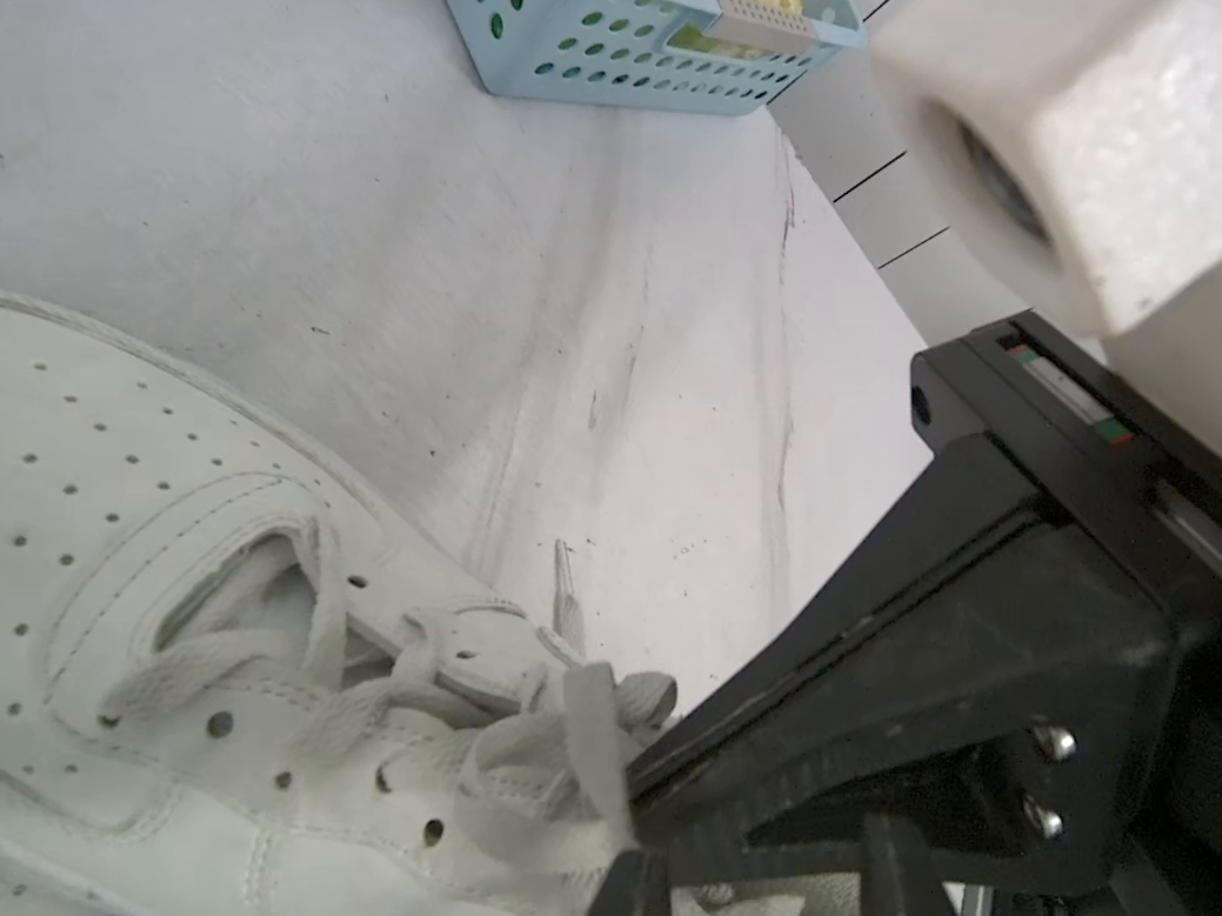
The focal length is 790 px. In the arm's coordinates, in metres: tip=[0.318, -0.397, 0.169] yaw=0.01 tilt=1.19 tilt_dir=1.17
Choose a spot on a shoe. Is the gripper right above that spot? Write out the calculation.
Shoe: at (66, 602)
Spot straight below the gripper: (475, 893)
Gap right in the image ≈ -0.065 m
Gap up in the image ≈ 0.038 m
Image right, in the arm's axes = (cos(yaw), sin(yaw)) = (cos(0.01), sin(0.01)) = (1.000, 0.010)
Image up, in the arm's axes = (-sin(yaw), cos(yaw)) = (-0.010, 1.000)
Move = gap right × image right + gap up × image up = -0.065 × (1.000, 0.010) + 0.038 × (-0.010, 1.000) = (-0.065, 0.037) m
New position = tip + move = (0.318, -0.397) + (-0.065, 0.037) = (0.253, -0.360) m
Distance to move = √((-0.065)² + 0.037²) = 0.075 m
Lined up (within 0.02 m)? 0.075 ≥ 0.02, so no
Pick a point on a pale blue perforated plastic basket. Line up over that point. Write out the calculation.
Pale blue perforated plastic basket: at (568, 19)
Spot straight below the gripper: (475, 893)
Gap right in the image ≈ 0.006 m
Gap up in the image ≈ 0.258 m
Image right, in the arm's axes = (cos(yaw), sin(yaw)) = (cos(0.01), sin(0.01)) = (1.000, 0.010)
Image up, in the arm's axes = (-sin(yaw), cos(yaw)) = (-0.010, 1.000)
Move = gap right × image right + gap up × image up = 0.006 × (1.000, 0.010) + 0.258 × (-0.010, 1.000) = (0.003, 0.258) m
New position = tip + move = (0.318, -0.397) + (0.003, 0.258) = (0.321, -0.139) m
Distance to move = √(0.003² + 0.258²) = 0.258 m
Lined up before the move (within 0.02 m)? 0.258 ≥ 0.02, so no
